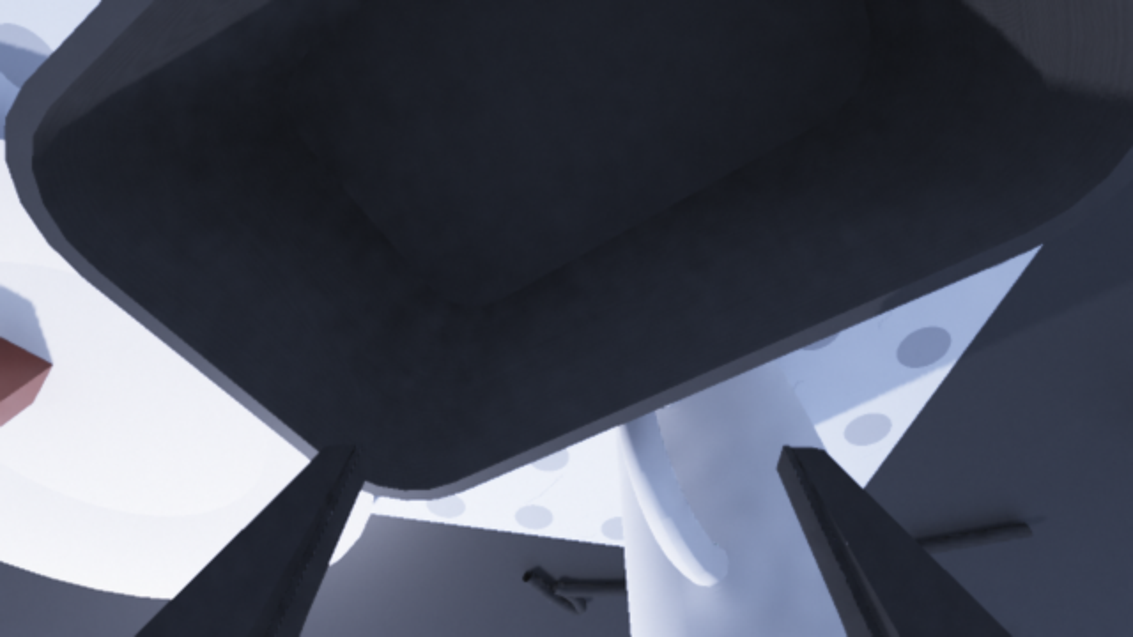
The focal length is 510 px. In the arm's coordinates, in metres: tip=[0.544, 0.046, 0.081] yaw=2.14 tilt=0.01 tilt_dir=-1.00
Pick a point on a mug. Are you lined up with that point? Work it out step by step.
Mug: at (730, 505)
Going straight down, the gripper lands at: (576, 236)
Gap right in the image ≈ 0.040 m
Gap up in the image ≈ -0.045 m
Image right, in the arm's axes = (cos(yaw), sin(yaw)) = (cos(2.14), sin(2.14)) = (-0.539, 0.842)
Image up, in the arm's axes = (-sin(yaw), cos(yaw)) = (-0.842, -0.539)
Move = gap right × image right + gap up × image up = 0.040 × (-0.539, 0.842) + (-0.045) × (-0.842, -0.539) = (0.016, 0.058) m
Target = tip + move = (0.544, 0.046) + (0.016, 0.058) = (0.560, 0.104) m
Distance to move = √(0.016² + 0.058²) = 0.060 m
Lined up (within 0.02 m)? 0.060 ≥ 0.02, so no
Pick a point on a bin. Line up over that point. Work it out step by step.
Bin: at (549, 193)
Going straight down, the gripper lands at: (576, 236)
Gap right in the image ≈ -0.008 m
Gap up in the image ≈ 0.013 m
Image right, in the arm's axes = (cos(yaw), sin(yaw)) = (cos(2.14), sin(2.14)) = (-0.539, 0.842)
Image up, in the arm's axes = (-sin(yaw), cos(yaw)) = (-0.842, -0.539)
Move = gap right × image right + gap up × image up = -0.008 × (-0.539, 0.842) + 0.013 × (-0.842, -0.539) = (-0.007, -0.014) m
Target = tip + move = (0.544, 0.046) + (-0.007, -0.014) = (0.537, 0.032) m
Distance to move = √((-0.007)² + (-0.014)²) = 0.016 m
Lined up before the move (within 0.02 m)? 0.016 < 0.02, so yes
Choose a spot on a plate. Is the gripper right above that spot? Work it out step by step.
Plate: at (121, 437)
Going straight down, the gripper lands at: (576, 236)
Gap right in the image ≈ -0.197 m
Gap up in the image ≈ -0.094 m
Image right, in the arm's axes = (cos(yaw), sin(yaw)) = (cos(2.14), sin(2.14)) = (-0.539, 0.842)
Image up, in the arm's axes = (-sin(yaw), cos(yaw)) = (-0.842, -0.539)
Move = gap right × image right + gap up × image up = -0.197 × (-0.539, 0.842) + (-0.094) × (-0.842, -0.539) = (0.185, -0.115) m
Target = tip + move = (0.544, 0.046) + (0.185, -0.115) = (0.729, -0.069) m
Distance to move = √(0.185² + (-0.115)²) = 0.218 m
Lined up (within 0.02 m)? 0.218 ≥ 0.02, so no
